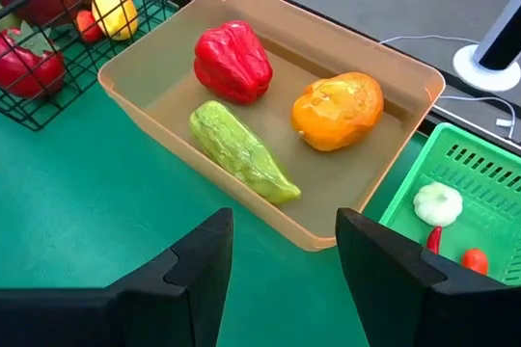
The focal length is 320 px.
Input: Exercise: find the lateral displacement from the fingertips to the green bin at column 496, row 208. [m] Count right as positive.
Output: +0.188
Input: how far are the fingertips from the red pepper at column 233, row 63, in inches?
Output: 8.9
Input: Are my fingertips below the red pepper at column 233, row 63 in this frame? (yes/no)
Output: yes
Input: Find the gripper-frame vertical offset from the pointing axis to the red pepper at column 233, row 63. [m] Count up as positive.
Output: +0.047
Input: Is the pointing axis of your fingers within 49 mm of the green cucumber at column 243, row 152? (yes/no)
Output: yes
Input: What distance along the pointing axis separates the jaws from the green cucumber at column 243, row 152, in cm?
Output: 14.9
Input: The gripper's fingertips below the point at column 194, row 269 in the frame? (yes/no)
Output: no
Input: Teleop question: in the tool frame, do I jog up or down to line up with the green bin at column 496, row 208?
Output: down
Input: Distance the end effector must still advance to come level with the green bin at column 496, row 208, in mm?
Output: 141
